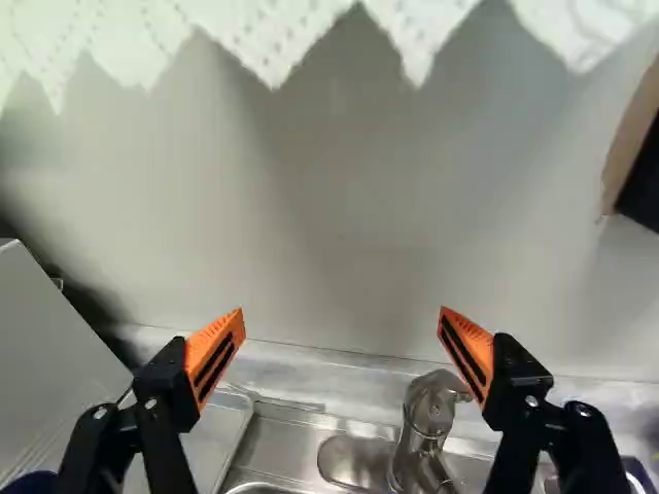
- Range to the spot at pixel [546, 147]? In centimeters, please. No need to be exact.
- 20cm.
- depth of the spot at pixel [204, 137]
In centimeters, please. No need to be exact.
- 25cm.
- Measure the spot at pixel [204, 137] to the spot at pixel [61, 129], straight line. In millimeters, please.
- 185mm.
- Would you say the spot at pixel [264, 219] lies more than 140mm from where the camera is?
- Yes.
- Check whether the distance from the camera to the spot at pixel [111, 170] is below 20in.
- Yes.
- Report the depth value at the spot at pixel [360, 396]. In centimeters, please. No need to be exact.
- 40cm.
